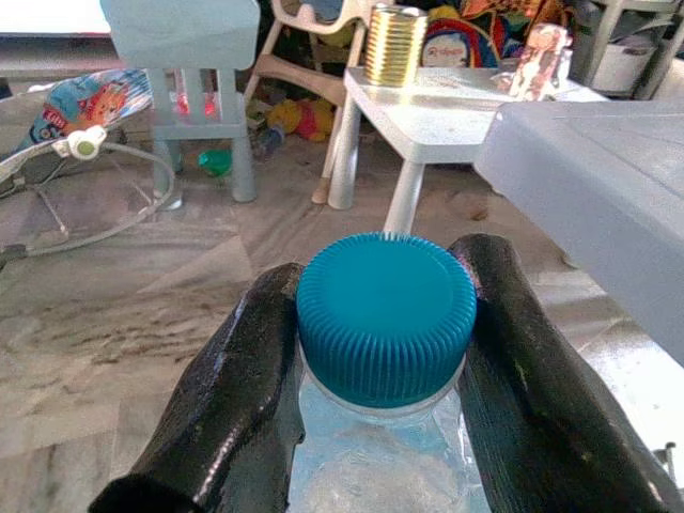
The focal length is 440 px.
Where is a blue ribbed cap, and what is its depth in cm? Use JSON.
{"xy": [386, 301], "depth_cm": 7.1}
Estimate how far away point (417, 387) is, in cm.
7.0
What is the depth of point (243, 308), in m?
0.075
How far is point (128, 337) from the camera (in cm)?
99.5
